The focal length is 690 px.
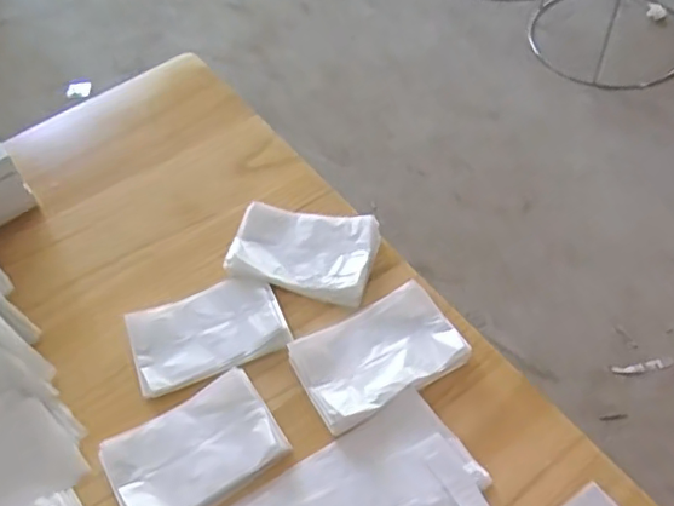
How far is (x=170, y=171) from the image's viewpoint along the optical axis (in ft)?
2.324

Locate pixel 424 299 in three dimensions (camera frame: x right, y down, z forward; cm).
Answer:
(7.4, 4.0, 59.2)

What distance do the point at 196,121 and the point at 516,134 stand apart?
766 mm

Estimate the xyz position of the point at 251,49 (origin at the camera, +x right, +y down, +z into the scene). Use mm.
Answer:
(-188, -446, 1501)

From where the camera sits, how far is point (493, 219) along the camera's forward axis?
122.7 cm

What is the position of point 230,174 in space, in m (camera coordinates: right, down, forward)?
(-0.108, -0.079, 0.696)

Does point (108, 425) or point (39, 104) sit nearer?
point (108, 425)

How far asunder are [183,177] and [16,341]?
23.6 cm

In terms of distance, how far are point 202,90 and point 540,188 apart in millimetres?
691

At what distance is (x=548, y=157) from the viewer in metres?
1.286

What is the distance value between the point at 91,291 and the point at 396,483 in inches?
12.90

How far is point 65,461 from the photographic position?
1.751 ft

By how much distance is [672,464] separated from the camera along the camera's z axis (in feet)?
3.175

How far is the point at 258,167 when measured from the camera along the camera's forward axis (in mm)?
696

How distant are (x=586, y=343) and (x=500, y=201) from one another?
0.989 ft

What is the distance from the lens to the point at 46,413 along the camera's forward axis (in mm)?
543

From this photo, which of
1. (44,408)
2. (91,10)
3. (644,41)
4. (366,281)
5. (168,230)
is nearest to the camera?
(44,408)

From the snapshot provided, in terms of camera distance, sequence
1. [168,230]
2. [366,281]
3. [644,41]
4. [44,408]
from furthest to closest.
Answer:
[644,41]
[168,230]
[366,281]
[44,408]

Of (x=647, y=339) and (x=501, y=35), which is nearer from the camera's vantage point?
(x=647, y=339)

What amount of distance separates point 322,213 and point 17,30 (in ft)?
4.147

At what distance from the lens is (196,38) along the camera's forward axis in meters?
1.544

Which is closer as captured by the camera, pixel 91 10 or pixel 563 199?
pixel 563 199

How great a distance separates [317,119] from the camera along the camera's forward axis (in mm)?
1366
